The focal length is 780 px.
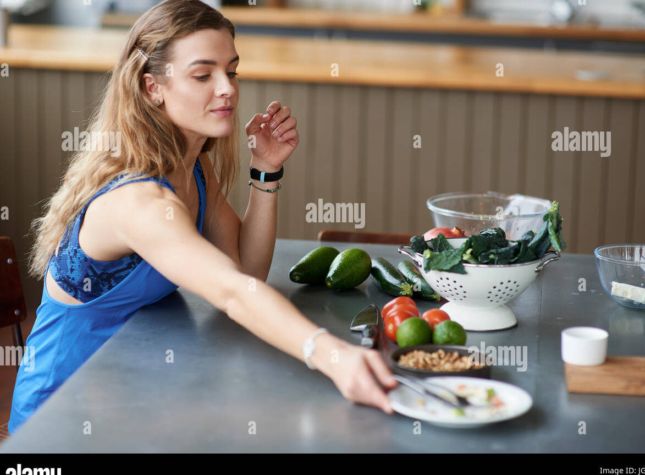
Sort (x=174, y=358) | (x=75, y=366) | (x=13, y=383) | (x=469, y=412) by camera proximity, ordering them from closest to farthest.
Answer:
1. (x=469, y=412)
2. (x=174, y=358)
3. (x=75, y=366)
4. (x=13, y=383)

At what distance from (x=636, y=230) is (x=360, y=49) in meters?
1.81

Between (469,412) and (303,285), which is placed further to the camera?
(303,285)

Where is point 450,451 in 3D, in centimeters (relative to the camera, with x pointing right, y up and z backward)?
(16, -28, -100)

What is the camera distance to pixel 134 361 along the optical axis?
1.28 m

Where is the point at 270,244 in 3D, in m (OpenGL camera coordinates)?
(-0.12, -0.02, -1.86)

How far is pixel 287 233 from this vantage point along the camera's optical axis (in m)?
3.31

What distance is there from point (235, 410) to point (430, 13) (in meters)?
5.06

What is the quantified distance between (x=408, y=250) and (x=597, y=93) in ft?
6.12

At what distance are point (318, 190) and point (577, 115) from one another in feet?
3.56

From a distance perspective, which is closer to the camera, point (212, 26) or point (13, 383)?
point (212, 26)

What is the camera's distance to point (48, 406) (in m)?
1.09

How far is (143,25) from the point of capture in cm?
158

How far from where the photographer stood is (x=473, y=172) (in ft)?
10.4

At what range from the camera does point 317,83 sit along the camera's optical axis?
3164 mm

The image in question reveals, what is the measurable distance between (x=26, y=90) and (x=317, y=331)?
98.7 inches

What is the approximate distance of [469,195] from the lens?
6.31 ft

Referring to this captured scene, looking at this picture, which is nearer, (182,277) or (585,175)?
(182,277)

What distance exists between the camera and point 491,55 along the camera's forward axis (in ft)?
13.7

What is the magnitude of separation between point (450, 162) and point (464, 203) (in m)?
1.29

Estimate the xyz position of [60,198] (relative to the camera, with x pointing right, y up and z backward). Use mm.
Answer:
(-543, 80, -1619)

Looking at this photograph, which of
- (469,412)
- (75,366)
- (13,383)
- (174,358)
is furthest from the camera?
(13,383)

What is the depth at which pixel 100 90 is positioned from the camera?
323 centimetres
